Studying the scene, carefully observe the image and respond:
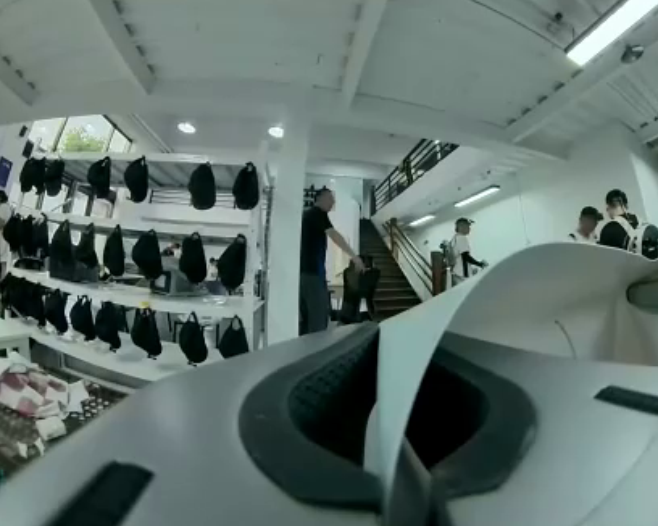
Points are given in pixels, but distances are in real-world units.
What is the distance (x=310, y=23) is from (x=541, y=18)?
162.9 cm

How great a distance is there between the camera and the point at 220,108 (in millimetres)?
1854

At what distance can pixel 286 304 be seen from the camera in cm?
177.9

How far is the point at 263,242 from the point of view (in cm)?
166.3

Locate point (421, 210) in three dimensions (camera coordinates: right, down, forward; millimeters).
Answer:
(2059, -1131, 5068)

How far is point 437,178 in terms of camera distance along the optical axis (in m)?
3.712

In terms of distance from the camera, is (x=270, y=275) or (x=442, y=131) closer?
(x=270, y=275)

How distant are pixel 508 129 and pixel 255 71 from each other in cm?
275.2

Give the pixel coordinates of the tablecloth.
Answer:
(20,392)

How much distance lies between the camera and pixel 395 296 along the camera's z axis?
14.445 ft

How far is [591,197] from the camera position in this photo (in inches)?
77.10

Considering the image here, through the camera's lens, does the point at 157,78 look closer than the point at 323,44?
No

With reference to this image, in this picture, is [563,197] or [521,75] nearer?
[521,75]

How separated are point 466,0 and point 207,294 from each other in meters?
2.660

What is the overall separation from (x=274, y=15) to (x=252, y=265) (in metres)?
1.634

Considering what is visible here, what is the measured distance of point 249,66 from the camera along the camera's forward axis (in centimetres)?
161.1

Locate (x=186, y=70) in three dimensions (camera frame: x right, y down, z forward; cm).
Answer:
(-133.3, -157.5, 160.2)

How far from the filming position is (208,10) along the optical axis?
1.047m
